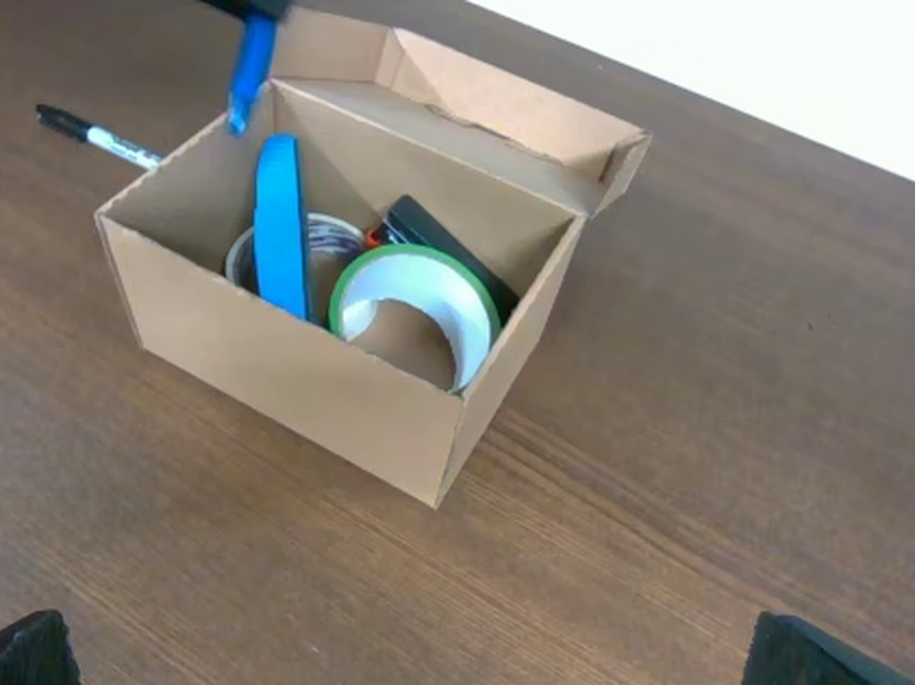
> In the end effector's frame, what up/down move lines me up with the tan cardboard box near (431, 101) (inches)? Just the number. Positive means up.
2
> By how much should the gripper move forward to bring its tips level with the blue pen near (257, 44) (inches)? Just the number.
11
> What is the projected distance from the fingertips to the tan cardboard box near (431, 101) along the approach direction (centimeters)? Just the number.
44
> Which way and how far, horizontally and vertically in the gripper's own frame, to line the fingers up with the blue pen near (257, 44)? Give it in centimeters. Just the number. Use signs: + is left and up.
(7, 8)
